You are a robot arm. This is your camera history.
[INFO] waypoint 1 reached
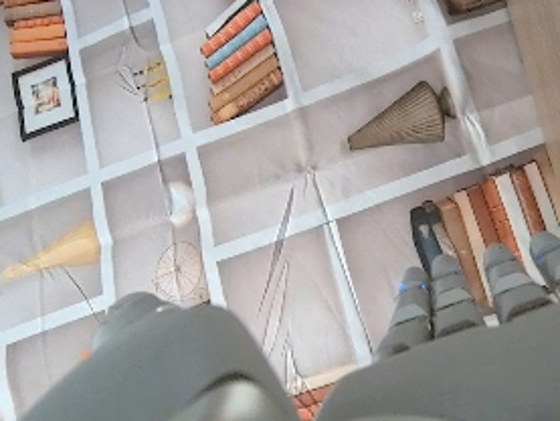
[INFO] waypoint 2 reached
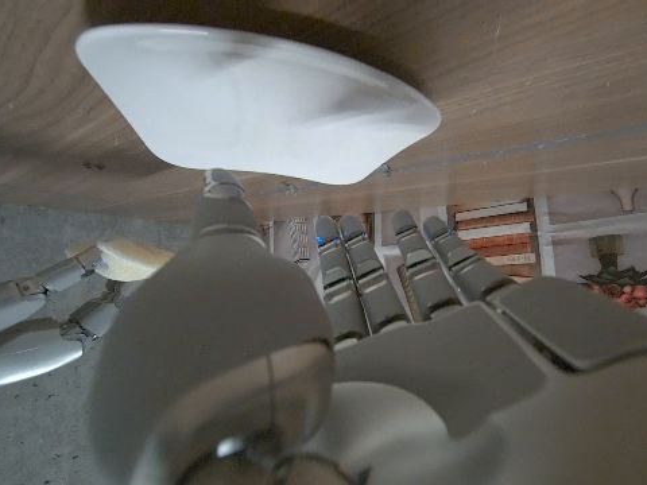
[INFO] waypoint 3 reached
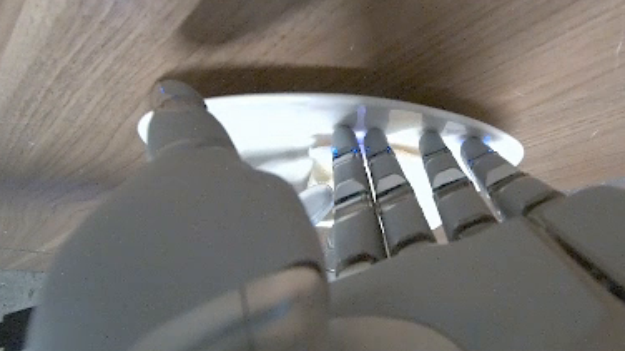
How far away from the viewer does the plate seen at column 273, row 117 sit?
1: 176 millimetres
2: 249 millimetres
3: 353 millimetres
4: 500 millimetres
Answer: 1
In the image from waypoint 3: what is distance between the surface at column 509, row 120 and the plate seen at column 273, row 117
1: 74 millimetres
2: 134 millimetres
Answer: 2
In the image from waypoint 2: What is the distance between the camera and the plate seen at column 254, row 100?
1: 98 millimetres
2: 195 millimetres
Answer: 2
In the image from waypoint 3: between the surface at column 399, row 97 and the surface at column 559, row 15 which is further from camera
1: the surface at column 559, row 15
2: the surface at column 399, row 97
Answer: 2
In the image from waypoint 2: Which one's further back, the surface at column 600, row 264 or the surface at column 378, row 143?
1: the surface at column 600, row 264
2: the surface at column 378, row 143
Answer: 1
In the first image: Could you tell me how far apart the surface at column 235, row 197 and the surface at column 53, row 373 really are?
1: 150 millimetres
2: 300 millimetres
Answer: 2
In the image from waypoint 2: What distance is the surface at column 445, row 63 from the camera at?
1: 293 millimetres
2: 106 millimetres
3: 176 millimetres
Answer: 3
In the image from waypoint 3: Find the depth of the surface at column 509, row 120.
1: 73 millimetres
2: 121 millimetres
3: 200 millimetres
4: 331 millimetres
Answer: 3
